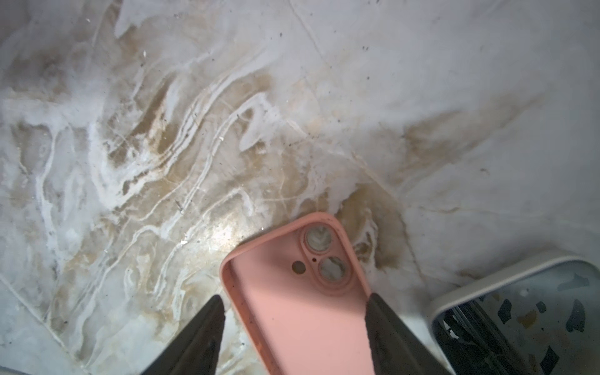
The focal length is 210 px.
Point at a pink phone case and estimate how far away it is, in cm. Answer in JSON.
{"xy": [301, 313], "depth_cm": 12.0}
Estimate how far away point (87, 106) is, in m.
0.128
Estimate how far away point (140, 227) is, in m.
0.134
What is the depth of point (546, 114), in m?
0.089
